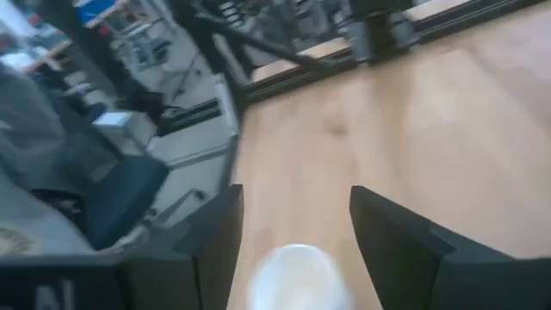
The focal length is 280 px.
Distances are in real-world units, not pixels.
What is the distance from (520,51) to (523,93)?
112 millimetres

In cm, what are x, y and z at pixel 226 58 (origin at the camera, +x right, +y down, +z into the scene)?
(-11.4, -22.8, 65.0)

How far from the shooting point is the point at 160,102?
792mm

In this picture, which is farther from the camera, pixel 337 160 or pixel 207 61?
pixel 207 61

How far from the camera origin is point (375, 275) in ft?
0.291

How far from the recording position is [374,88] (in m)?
0.555

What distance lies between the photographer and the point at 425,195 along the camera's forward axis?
357 mm

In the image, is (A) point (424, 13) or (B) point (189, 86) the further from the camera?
(B) point (189, 86)

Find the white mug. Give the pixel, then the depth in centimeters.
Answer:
(296, 275), 31.1 centimeters

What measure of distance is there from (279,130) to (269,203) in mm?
186

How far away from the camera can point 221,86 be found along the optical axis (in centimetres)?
65.6

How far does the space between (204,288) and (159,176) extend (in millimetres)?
1016

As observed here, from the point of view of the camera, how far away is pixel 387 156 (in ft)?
1.397

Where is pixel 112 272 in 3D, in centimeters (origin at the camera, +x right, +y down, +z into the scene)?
(-2.1, 1.5, 3.5)

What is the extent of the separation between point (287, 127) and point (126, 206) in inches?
26.38

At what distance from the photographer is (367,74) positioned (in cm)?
59.8

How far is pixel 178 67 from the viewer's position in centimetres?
319.4

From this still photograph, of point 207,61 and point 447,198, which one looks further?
point 207,61
